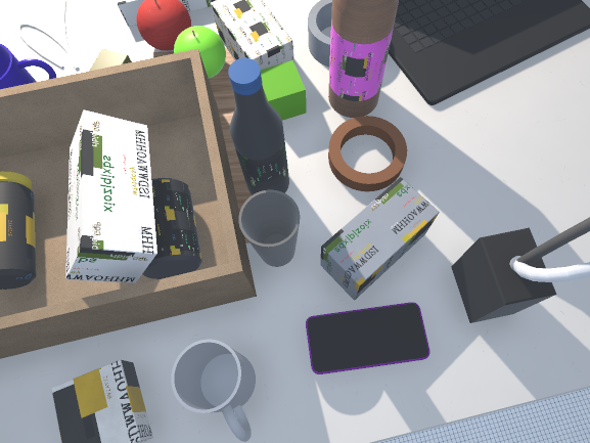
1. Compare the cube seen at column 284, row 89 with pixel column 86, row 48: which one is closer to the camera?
The cube seen at column 284, row 89
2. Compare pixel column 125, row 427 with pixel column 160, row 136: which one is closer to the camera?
Pixel column 125, row 427
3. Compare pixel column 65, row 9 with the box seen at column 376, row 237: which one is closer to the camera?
The box seen at column 376, row 237
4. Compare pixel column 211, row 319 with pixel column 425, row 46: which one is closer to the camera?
Pixel column 211, row 319
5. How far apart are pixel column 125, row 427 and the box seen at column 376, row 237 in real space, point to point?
Around 34.4 centimetres
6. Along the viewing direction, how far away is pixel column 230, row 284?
Around 51.2 centimetres
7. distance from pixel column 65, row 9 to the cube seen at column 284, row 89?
Around 43.6 centimetres
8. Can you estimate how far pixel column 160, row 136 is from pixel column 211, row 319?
Around 28.2 centimetres
